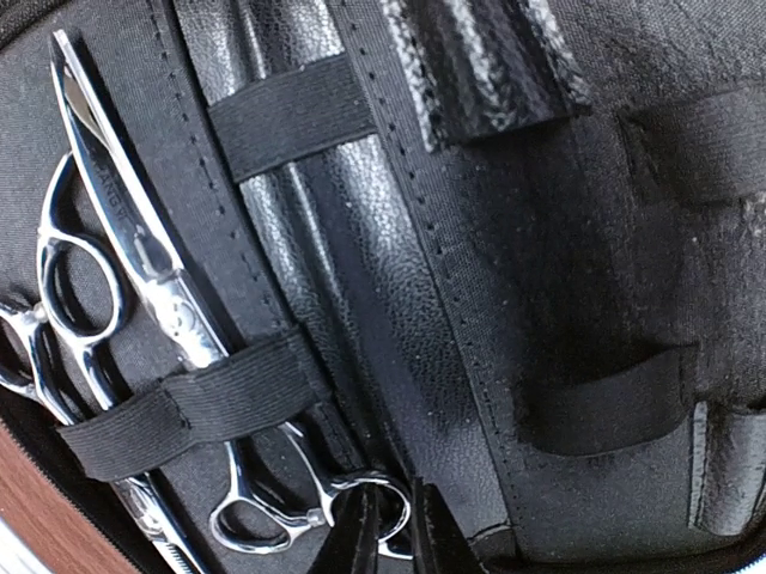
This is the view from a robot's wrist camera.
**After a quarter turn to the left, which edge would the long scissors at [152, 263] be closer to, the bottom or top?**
bottom

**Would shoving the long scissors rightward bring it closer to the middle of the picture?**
yes

